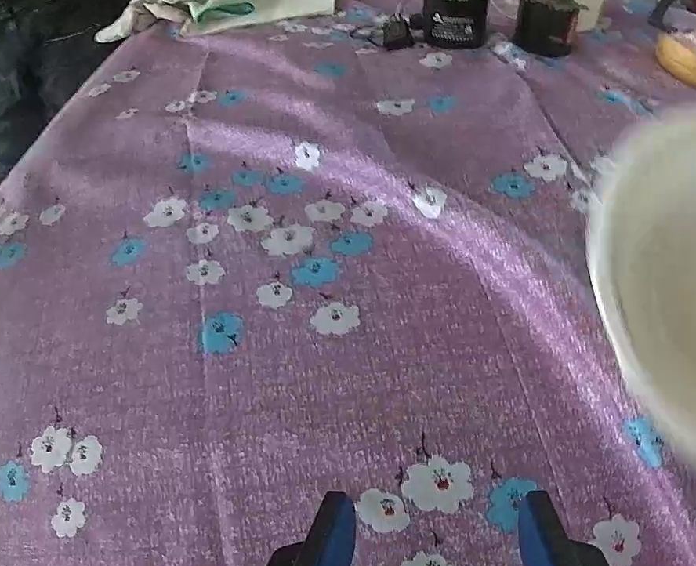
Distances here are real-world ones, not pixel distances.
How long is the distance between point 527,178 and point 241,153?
0.181 m

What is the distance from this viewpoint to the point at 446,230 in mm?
238

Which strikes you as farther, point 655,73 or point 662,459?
point 655,73

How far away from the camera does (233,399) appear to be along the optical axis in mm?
199

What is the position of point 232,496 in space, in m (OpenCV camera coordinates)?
(-0.048, 0.081, 0.172)

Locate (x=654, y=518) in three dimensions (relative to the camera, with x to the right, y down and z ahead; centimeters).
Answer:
(12.1, 9.1, 14.6)

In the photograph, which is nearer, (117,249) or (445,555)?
(445,555)

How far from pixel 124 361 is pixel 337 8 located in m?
0.446

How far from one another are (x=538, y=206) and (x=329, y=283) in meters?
0.127

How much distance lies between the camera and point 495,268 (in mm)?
221

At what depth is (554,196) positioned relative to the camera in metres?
0.263

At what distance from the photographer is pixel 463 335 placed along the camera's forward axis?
8.25 inches

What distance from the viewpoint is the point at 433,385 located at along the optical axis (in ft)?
0.640

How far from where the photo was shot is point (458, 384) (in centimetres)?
19.5

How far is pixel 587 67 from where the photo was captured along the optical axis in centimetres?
37.6

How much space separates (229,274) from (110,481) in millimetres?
116

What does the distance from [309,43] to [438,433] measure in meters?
0.382

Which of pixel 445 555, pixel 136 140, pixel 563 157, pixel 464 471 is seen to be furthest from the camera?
pixel 136 140

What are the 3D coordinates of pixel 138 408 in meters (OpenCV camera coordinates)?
(-0.097, 0.052, 0.199)

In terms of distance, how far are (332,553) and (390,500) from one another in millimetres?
82

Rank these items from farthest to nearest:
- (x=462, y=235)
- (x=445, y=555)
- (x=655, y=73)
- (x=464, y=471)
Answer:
(x=655, y=73) → (x=462, y=235) → (x=464, y=471) → (x=445, y=555)

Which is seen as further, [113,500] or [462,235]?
[462,235]

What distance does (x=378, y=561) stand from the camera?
151 mm
